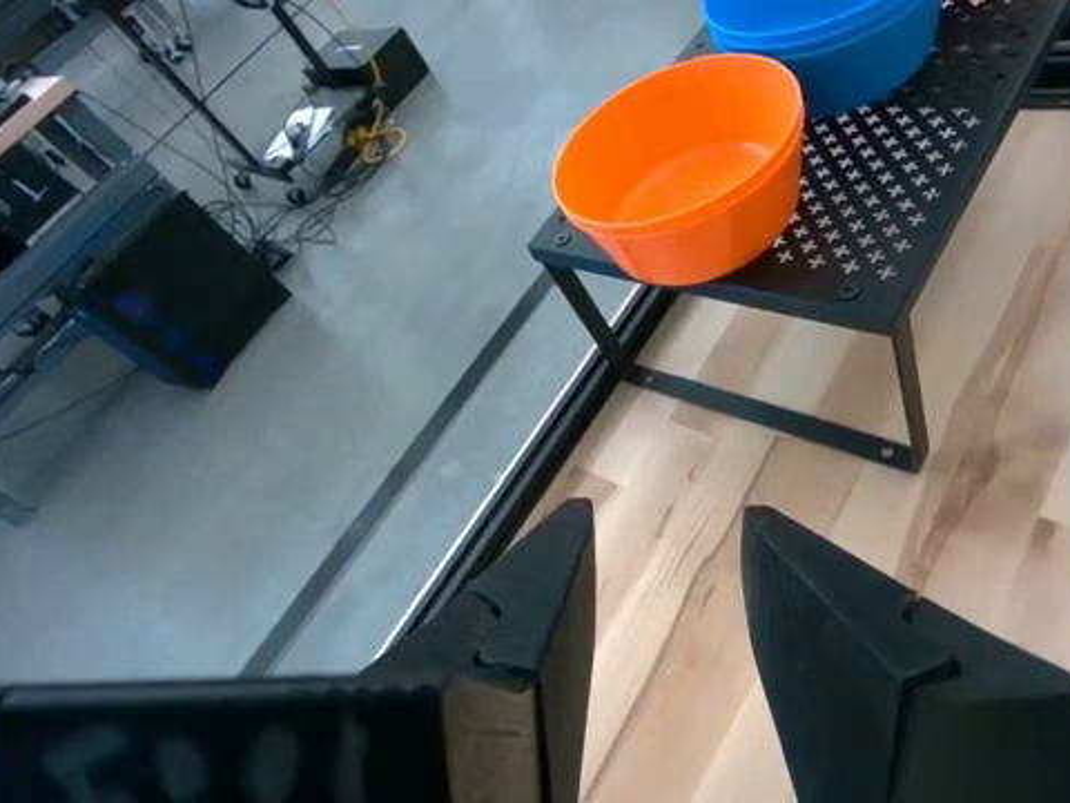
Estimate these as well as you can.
required jaw opening for the orange bowl located at [678, 159]: 11.4 centimeters
